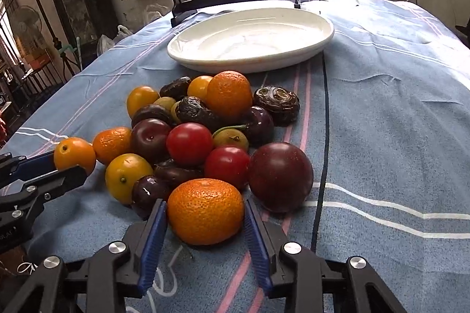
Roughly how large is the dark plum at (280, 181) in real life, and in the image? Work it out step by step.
Real span ≈ 4.1 cm
Edge pixels: (278, 142), (282, 213)
Span in pixels = √((282 − 278)² + (213 − 142)²) = 71 px
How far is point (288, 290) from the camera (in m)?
0.06
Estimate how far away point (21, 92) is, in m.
2.82
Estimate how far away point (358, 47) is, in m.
0.25
